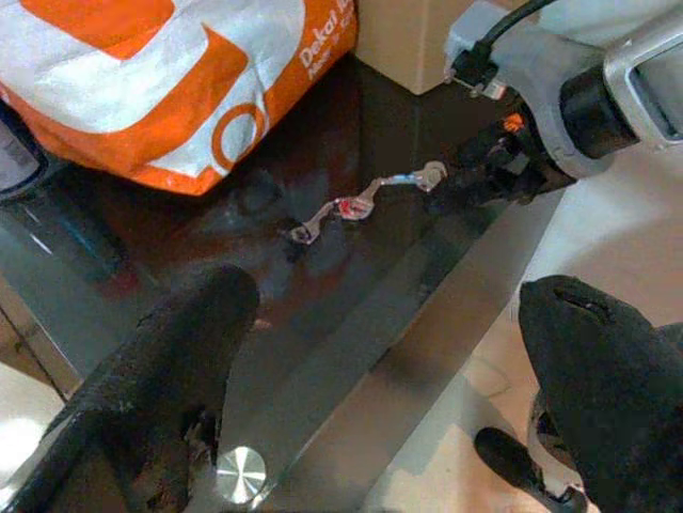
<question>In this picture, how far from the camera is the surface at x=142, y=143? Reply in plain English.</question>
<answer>30.8 cm or so.</answer>
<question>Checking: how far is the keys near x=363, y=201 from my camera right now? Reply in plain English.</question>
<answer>Around 34.1 cm.</answer>
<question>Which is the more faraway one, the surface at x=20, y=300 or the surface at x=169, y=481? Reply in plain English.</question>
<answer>The surface at x=20, y=300 sits farther back.</answer>
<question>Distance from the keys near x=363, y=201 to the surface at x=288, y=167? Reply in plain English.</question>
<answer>About 9.0 cm apart.</answer>
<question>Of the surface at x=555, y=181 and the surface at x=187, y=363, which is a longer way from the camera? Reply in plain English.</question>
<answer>The surface at x=555, y=181 is deeper.</answer>
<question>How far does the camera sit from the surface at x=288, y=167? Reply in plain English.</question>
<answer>Estimated at 39.0 cm.</answer>
